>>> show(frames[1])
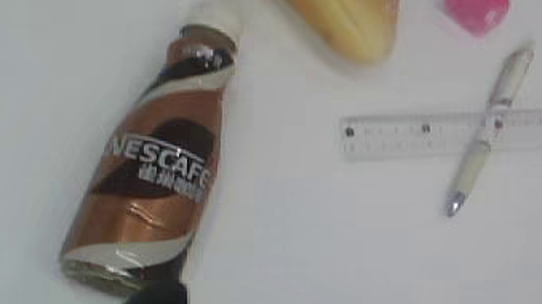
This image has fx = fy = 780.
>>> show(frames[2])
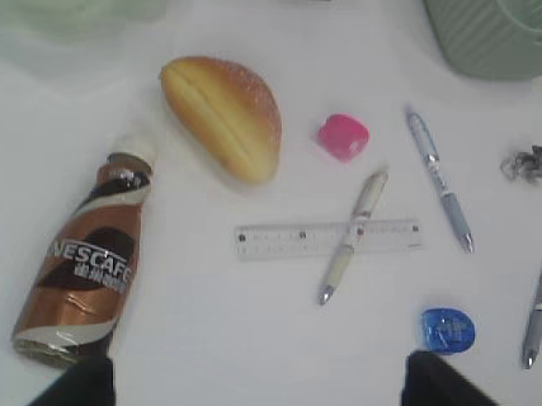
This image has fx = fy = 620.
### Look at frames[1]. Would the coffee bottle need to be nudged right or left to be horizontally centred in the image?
right

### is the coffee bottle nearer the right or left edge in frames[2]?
left

